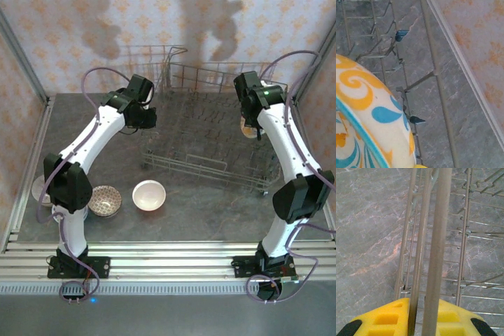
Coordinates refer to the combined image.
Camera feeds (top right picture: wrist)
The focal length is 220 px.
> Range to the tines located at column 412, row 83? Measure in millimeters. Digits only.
381
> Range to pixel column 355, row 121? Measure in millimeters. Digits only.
64
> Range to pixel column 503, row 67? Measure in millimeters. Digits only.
428
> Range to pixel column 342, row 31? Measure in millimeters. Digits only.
354
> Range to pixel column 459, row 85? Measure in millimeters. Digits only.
416
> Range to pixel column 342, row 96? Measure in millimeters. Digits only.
67
